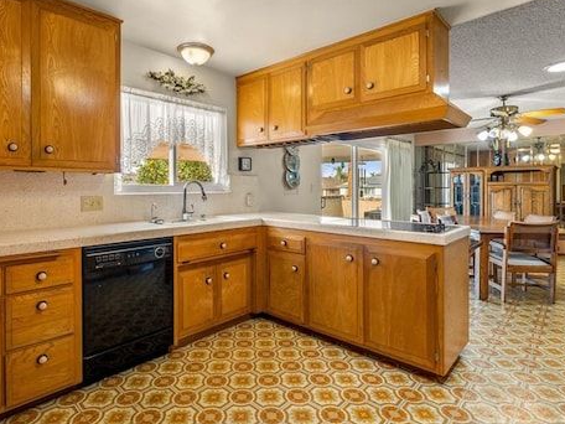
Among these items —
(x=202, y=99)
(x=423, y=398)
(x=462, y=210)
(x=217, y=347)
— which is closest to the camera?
(x=423, y=398)

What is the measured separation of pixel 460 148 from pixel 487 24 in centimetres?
530

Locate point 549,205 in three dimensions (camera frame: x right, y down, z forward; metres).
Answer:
(4.25, -0.13, 6.20)

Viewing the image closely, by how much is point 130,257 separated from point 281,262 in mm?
1272

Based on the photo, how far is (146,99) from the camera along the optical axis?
2.89 m

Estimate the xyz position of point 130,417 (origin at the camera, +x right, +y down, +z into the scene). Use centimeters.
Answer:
(-80, 107, 190)

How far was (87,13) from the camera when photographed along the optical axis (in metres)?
2.18

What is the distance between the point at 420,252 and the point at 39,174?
250 centimetres

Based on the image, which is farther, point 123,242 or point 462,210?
point 462,210

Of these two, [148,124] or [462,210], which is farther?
[462,210]

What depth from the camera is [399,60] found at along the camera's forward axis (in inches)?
100

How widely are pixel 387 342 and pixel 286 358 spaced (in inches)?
26.9

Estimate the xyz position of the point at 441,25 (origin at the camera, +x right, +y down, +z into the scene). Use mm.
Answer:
(1086, -1289, 2527)

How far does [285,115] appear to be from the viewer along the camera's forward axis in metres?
3.26

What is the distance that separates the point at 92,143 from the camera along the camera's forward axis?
2.24m

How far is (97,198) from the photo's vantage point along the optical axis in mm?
2585

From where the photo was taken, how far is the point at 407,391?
2.26 metres

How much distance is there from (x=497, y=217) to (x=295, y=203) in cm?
308

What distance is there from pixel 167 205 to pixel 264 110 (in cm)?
127

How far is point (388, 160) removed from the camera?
6878 mm

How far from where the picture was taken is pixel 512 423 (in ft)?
6.55

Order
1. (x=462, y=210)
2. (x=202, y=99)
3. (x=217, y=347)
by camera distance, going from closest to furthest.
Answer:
(x=217, y=347) → (x=202, y=99) → (x=462, y=210)

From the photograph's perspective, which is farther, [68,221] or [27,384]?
[68,221]
